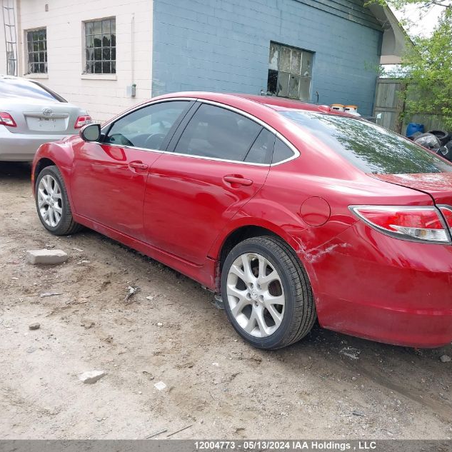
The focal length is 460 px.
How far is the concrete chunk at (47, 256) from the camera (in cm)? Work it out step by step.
Opposite edges: (25, 257), (68, 257)
Actual size ≈ 37.1 cm
Size in pixels = 68 - 25 = 43 px
Distance from the camera = focal length × actual size / size in pixels = 460 × 37.1 / 43 = 396.9 cm
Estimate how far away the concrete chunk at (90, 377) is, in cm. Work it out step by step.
Opposite edges: (78, 378), (105, 374)
Actual size ≈ 15.0 cm
Size in pixels = √((105 - 78)² + (378 - 374)²) = 27 px
Distance from the camera = focal length × actual size / size in pixels = 460 × 15.0 / 27 = 255.6 cm
